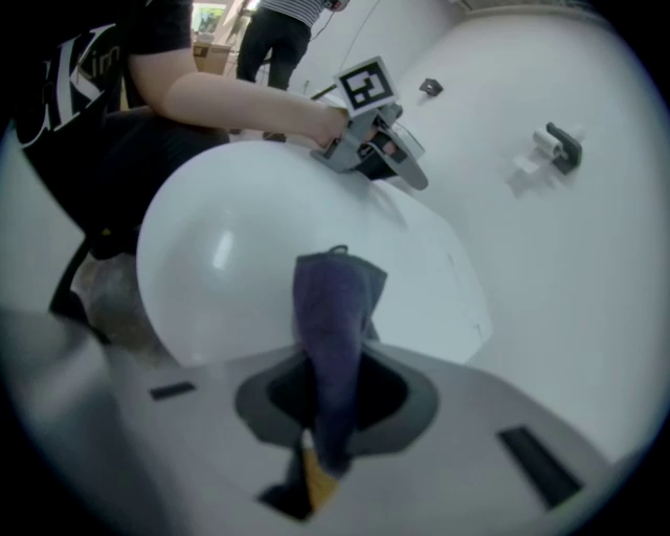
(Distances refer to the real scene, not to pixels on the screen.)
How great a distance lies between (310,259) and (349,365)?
0.07 m

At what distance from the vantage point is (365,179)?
0.920 ft

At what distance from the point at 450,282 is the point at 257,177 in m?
0.37

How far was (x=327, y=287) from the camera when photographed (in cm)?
9.2

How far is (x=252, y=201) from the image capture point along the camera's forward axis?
137 millimetres

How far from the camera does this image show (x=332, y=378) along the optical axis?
71mm

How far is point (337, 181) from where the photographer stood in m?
0.22

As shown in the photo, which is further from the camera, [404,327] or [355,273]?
[404,327]

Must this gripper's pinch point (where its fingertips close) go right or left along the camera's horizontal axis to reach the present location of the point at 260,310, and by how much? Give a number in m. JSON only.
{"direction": "left", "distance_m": 0.048}

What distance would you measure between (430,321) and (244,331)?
22.3 centimetres

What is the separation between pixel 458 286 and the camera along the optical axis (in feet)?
0.97

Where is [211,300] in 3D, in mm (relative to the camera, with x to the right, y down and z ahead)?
(-85, 25, 90)

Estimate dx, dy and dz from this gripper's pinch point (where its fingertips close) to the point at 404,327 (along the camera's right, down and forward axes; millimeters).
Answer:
(85, 20, 61)

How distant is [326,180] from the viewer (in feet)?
0.69

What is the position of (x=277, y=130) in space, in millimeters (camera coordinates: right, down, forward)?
(-89, -200, 187)

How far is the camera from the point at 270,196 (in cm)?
15.0

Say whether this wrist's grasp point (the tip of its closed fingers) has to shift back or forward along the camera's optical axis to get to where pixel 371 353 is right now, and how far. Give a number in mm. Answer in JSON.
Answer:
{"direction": "back", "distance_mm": 23}

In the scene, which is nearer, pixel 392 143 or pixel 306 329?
pixel 306 329

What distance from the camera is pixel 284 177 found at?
172 millimetres

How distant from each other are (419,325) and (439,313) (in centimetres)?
6.4

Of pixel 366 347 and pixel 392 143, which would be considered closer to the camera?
pixel 366 347

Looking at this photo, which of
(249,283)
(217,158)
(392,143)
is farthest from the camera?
(392,143)

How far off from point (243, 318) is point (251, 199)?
0.11m

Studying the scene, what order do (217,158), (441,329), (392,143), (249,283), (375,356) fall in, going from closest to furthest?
(375,356)
(249,283)
(217,158)
(392,143)
(441,329)

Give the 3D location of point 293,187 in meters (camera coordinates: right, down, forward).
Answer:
(-0.051, -0.089, 0.172)

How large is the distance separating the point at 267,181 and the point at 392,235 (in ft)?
0.61

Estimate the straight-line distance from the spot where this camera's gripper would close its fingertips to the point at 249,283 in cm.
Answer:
7.0
